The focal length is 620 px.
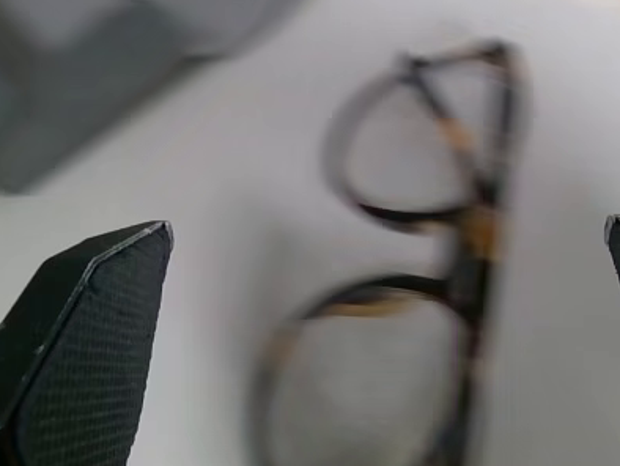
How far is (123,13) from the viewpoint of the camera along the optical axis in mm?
137

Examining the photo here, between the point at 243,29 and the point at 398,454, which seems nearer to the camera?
the point at 398,454

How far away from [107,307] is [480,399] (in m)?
0.088

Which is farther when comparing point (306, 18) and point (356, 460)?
point (306, 18)

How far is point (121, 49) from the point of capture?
14.5 cm

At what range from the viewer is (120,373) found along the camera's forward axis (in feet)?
0.263

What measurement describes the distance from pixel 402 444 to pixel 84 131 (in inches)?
4.14

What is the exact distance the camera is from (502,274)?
147 mm

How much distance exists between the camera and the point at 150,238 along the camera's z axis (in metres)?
0.093

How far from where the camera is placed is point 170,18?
151 mm

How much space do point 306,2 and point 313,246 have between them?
79 millimetres

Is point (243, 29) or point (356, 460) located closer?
point (356, 460)

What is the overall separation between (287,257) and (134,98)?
5.8cm

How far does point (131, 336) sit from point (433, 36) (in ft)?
0.435

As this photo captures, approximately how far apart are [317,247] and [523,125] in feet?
0.220

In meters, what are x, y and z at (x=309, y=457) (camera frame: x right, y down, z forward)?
(0.000, 0.046, 0.130)

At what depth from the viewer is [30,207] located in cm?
15.2

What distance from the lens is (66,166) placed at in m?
0.157

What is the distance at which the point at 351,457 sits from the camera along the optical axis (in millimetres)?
130

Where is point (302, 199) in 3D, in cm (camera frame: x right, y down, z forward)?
(-0.2, -0.9, 15.5)

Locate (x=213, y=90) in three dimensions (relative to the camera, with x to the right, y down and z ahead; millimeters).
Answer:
(-26, -39, 168)
